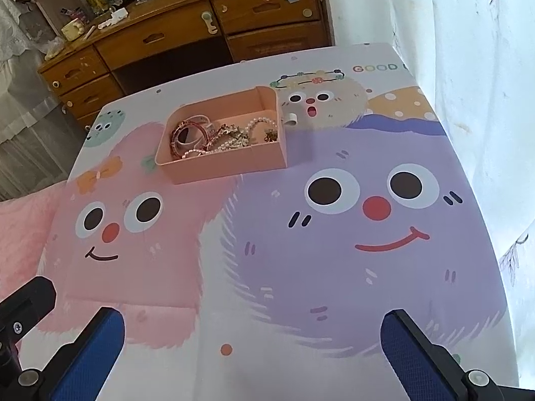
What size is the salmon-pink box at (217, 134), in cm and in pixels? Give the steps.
Actual span ~ 18.3 cm
Opposite edges: (159, 143), (282, 125)
Apparent span = sqrt((282 - 159)**2 + (143 - 125)**2) = 124 px
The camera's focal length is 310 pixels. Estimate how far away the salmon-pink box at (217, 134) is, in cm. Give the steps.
Depth = focal length * actual span / apparent span = 310 * 18.3 / 124 = 45.8 cm
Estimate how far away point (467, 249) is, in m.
0.279
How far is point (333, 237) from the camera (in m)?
0.333
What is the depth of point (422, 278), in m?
0.281
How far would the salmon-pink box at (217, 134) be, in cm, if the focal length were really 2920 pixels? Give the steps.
Depth = focal length * actual span / apparent span = 2920 * 18.3 / 124 = 430.9 cm
